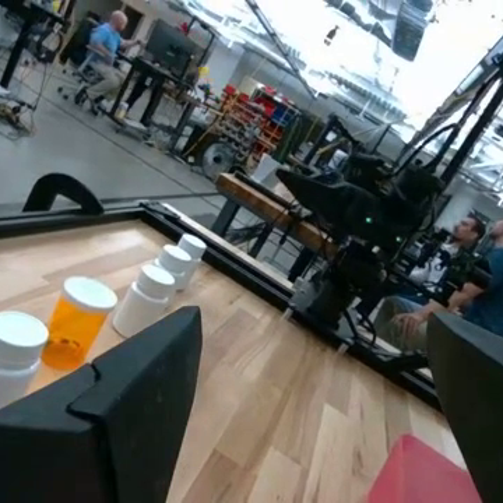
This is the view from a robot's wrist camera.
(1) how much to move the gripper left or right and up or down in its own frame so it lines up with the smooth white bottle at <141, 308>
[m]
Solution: left 0.149 m, down 0.149 m
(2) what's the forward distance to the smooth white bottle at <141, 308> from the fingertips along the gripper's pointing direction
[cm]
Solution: 31.0 cm
